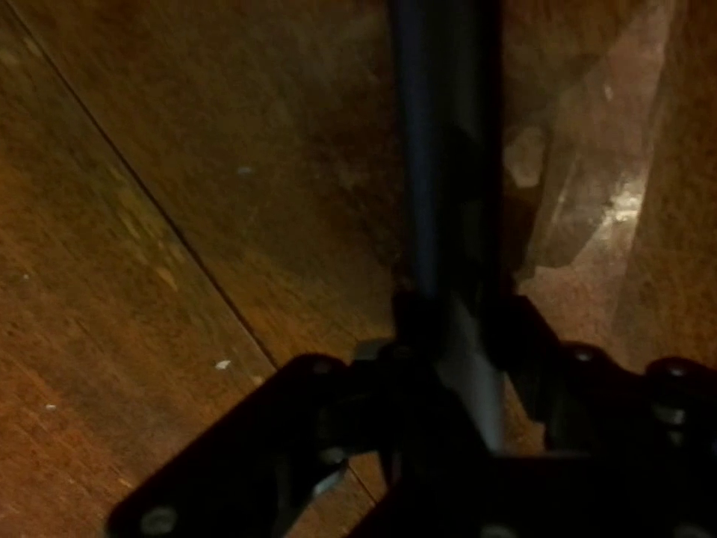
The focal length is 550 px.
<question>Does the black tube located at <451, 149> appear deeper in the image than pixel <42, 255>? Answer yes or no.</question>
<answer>no</answer>
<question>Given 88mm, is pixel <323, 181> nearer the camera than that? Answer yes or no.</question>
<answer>no</answer>
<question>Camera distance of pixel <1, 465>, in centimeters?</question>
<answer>22.2</answer>
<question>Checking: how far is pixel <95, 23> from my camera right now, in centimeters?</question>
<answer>13.9</answer>
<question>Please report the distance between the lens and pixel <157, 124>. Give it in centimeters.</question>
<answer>15.2</answer>
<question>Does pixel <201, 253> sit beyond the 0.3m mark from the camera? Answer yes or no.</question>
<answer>no</answer>
